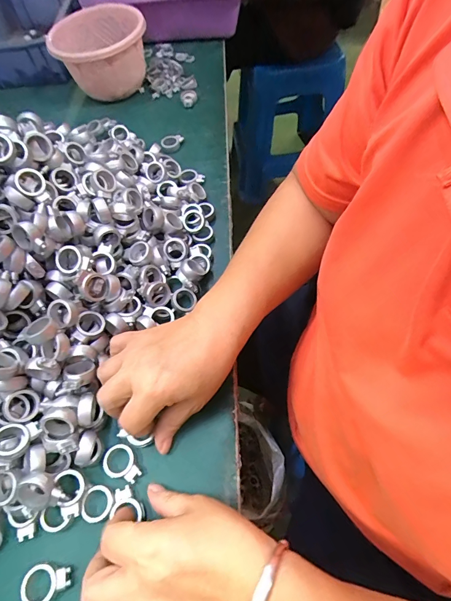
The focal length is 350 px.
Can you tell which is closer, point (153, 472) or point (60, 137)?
point (153, 472)

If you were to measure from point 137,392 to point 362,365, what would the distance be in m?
0.163

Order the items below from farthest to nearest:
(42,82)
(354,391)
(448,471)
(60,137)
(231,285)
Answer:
(42,82)
(60,137)
(231,285)
(354,391)
(448,471)

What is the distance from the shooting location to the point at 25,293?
0.979ft

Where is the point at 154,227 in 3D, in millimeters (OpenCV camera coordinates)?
(-77, -79, 378)

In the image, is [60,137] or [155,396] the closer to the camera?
[155,396]

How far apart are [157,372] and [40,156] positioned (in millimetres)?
255

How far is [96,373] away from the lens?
0.297 meters

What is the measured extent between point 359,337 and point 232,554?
155mm

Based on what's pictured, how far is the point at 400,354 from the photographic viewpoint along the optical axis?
0.674 feet

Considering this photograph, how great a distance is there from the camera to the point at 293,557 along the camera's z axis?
0.701 ft

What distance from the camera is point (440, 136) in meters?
0.172

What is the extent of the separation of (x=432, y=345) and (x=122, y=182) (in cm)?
34.5

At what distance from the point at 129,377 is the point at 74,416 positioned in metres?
0.058

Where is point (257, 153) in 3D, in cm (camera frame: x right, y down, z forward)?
(10.3, -47.0, 110.9)

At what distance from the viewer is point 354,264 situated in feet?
0.778

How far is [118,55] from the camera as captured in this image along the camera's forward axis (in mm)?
468

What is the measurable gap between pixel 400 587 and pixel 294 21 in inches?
39.86

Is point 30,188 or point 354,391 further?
point 30,188

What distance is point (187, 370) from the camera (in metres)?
0.263

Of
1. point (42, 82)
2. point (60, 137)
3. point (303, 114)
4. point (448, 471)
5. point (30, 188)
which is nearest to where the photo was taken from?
point (448, 471)

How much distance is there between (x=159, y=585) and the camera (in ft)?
0.667

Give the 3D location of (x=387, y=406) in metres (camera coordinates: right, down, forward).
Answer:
(0.097, 0.063, 0.207)
